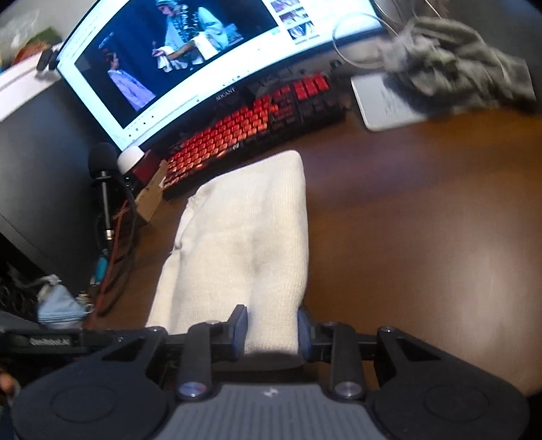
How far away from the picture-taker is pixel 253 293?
15.2cm

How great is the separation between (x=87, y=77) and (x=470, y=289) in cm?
70.9

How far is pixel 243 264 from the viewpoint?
0.575 feet

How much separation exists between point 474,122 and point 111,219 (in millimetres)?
604

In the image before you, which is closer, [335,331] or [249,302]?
[335,331]

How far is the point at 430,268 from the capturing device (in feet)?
0.51

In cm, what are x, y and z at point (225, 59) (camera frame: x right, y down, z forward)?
(-8.0, -28.6, 40.0)

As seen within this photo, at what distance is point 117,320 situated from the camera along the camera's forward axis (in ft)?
1.01

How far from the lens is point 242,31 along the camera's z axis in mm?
362

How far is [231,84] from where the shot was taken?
433mm

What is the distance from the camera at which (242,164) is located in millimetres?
414

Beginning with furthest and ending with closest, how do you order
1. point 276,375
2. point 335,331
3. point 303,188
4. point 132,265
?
point 132,265 → point 303,188 → point 276,375 → point 335,331

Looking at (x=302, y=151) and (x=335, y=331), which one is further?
(x=302, y=151)

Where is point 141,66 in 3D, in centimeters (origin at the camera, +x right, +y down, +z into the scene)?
(-25.1, -31.0, 41.1)

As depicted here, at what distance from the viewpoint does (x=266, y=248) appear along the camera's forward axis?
6.76 inches

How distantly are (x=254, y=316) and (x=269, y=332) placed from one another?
0.01 meters

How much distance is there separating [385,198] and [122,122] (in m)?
0.55

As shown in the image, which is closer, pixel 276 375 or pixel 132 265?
pixel 276 375

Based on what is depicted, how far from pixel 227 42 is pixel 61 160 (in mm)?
424

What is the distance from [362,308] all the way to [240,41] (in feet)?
1.44

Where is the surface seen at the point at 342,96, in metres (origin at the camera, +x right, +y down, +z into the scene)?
(0.119, -0.212, 0.402)

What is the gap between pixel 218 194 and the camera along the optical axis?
0.872ft

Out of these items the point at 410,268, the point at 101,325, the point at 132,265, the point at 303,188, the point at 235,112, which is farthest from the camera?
the point at 235,112
